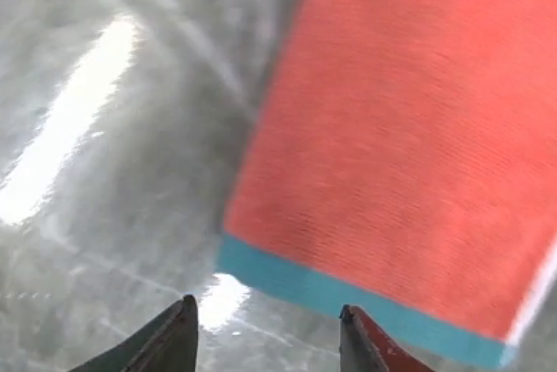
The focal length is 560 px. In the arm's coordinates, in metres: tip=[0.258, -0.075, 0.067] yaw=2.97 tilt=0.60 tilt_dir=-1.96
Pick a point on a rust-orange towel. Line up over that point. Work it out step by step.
Rust-orange towel: at (480, 58)
Going straight down, the gripper lands at: (254, 258)
Error right in the image ≈ 0.081 m
Error up in the image ≈ 0.068 m
Image right, in the arm's axes = (cos(yaw), sin(yaw)) = (cos(2.97), sin(2.97)) = (-0.985, 0.171)
Image up, in the arm's axes = (-sin(yaw), cos(yaw)) = (-0.171, -0.985)
Move = error right × image right + error up × image up = 0.081 × (-0.985, 0.171) + 0.068 × (-0.171, -0.985) = (-0.091, -0.053) m
Target = tip + move = (0.258, -0.075) + (-0.091, -0.053) = (0.167, -0.128) m
Distance to move = √((-0.091)² + (-0.053)²) = 0.105 m
Lined up before the move (within 0.02 m)? 0.105 ≥ 0.02, so no
